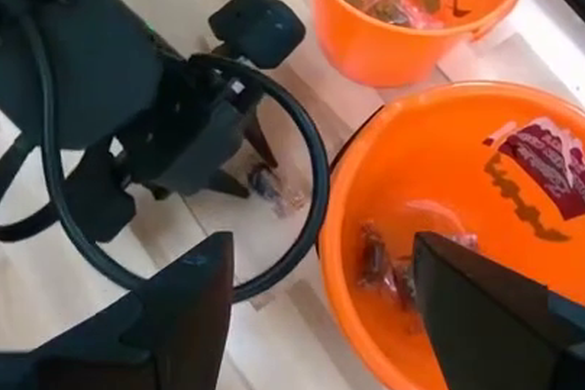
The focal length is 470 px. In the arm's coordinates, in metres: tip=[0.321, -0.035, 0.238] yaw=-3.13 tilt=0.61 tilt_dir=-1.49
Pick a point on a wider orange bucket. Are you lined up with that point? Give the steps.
Wider orange bucket: at (495, 238)
Spot straight below the gripper: (324, 280)
Offset right in the picture ≈ 0.124 m
Offset up in the picture ≈ 0.034 m
Picture right, in the arm's axes = (cos(yaw), sin(yaw)) = (cos(-3.13), sin(-3.13)) = (-1.000, -0.012)
Picture up, in the arm's axes = (-sin(yaw), cos(yaw)) = (0.012, -1.000)
Move = offset right × picture right + offset up × picture up = 0.124 × (-1.000, -0.012) + 0.034 × (0.012, -1.000) = (-0.124, -0.035) m
New position = tip + move = (0.321, -0.035) + (-0.124, -0.035) = (0.197, -0.070) m
Length of the move = √((-0.124)² + (-0.035)²) = 0.129 m
Lined up (within 0.02 m)? 0.129 ≥ 0.02, so no
